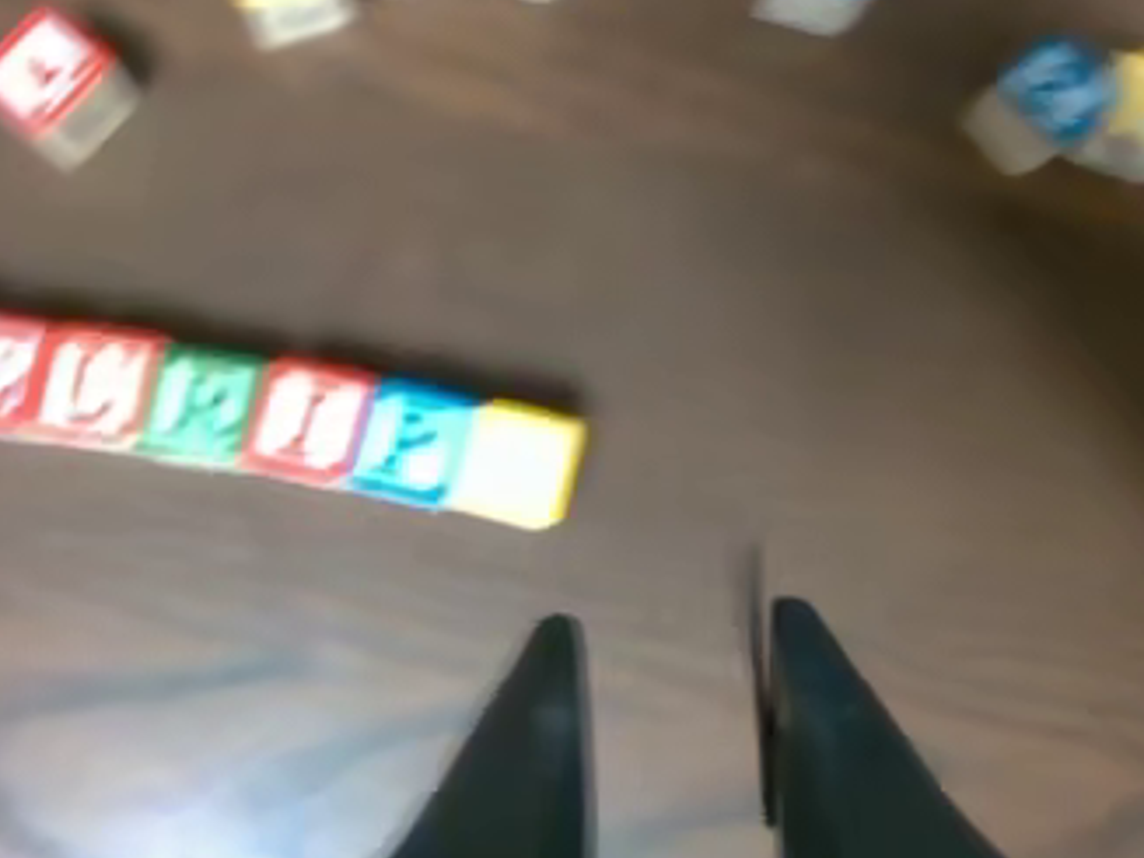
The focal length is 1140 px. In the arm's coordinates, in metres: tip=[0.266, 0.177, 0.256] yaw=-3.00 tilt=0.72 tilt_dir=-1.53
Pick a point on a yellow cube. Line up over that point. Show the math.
Yellow cube: pixel (516, 460)
Spot straight below the gripper: (580, 659)
Offset right in the image ≈ -0.020 m
Offset up in the image ≈ 0.055 m
Image right, in the arm's axes = (cos(yaw), sin(yaw)) = (cos(-3.00), sin(-3.00)) = (-0.990, -0.141)
Image up, in the arm's axes = (-sin(yaw), cos(yaw)) = (0.141, -0.990)
Move = offset right × image right + offset up × image up = -0.020 × (-0.990, -0.141) + 0.055 × (0.141, -0.990) = (0.028, -0.052) m
Target = tip + move = (0.266, 0.177) + (0.028, -0.052) = (0.294, 0.125) m
Length of the move = √(0.028² + (-0.052)²) = 0.059 m
Lined up before moving (within 0.02 m)? 0.059 ≥ 0.02, so no
